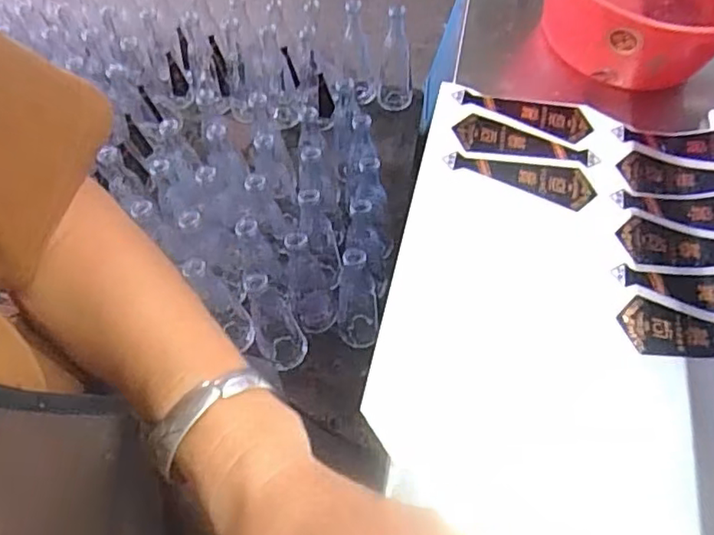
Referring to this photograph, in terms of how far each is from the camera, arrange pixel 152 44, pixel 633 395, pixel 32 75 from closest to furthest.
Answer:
pixel 32 75
pixel 633 395
pixel 152 44

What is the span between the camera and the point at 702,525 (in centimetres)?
33.6

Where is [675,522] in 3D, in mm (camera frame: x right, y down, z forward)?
(168, 132, 335)

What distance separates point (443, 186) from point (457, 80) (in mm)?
109

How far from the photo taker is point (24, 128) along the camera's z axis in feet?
0.842

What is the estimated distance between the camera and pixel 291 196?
0.991 meters

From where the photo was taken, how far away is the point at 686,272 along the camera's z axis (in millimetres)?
404

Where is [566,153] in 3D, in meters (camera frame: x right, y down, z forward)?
(0.159, -0.089, 0.451)

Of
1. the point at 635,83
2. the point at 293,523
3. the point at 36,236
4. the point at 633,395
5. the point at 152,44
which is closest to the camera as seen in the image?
the point at 293,523

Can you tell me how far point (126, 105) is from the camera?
1.037 meters

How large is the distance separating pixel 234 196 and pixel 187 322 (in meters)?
0.645

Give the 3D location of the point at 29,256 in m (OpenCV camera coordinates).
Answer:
(-0.152, -0.007, 0.283)

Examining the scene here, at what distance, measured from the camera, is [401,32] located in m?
1.076

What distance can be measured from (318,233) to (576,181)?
19.32 inches

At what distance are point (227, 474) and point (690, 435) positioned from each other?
0.873 ft

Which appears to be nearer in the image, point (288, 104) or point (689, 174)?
point (689, 174)

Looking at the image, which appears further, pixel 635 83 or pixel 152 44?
pixel 152 44

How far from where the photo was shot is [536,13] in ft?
1.706

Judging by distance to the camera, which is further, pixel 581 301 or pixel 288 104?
pixel 288 104

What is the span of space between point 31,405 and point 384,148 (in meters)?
0.940

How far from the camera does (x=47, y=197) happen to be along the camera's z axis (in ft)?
0.915

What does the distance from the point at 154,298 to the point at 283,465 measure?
0.104 m

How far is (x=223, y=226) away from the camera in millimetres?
909
